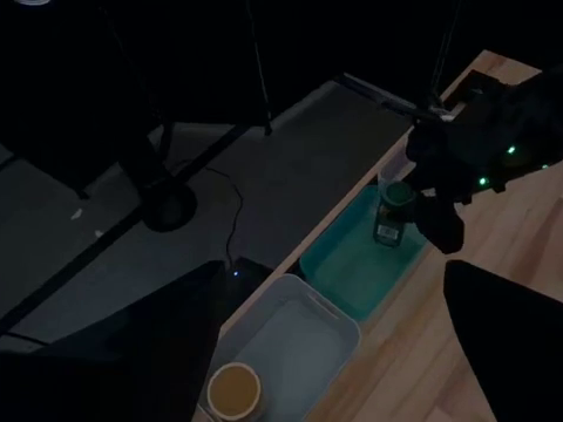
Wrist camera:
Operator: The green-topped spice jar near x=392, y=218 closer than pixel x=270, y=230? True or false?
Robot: True.
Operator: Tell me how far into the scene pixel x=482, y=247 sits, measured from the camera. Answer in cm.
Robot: 58.8cm.
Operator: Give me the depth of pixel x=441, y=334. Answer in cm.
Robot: 52.5cm.
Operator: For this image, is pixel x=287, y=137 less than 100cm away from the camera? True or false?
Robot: False.
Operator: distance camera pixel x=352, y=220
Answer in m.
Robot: 0.619m.
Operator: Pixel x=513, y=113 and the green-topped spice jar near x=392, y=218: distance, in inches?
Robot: 8.7in.
